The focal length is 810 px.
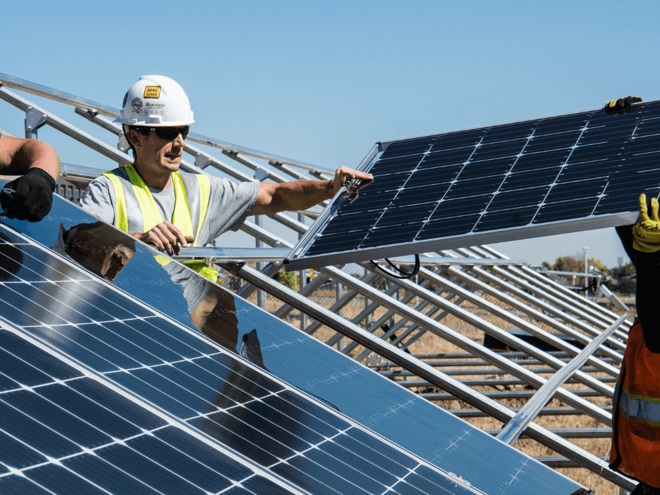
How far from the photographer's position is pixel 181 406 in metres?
2.35

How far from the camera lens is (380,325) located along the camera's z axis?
40.6 feet

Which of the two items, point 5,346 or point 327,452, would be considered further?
point 327,452

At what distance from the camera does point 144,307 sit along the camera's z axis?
3.09 m

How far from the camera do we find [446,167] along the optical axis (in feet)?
15.4

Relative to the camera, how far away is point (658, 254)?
10.6 ft

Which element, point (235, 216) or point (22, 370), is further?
point (235, 216)

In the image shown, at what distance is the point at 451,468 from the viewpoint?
9.51 ft

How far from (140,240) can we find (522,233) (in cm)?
178

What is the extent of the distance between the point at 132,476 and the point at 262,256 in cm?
274

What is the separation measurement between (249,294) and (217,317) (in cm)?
558

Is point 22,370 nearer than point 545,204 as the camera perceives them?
Yes

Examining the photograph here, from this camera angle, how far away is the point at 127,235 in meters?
3.85

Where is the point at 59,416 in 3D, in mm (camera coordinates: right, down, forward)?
(-648, 405, 1905)

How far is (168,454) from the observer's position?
200 centimetres

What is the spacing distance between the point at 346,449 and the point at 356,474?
0.17 m

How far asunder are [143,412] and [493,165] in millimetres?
2912

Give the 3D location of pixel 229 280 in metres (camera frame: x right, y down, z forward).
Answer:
(-2.24, 0.74, 17.95)

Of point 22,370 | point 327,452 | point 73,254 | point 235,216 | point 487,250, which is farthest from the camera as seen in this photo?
point 487,250

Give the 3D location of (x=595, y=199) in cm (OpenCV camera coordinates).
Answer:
(116, -21, 363)

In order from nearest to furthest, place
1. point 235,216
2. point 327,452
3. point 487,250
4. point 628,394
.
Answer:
point 327,452 → point 628,394 → point 235,216 → point 487,250

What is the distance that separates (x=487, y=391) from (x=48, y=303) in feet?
35.3

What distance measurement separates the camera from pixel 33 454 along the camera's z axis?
1699mm
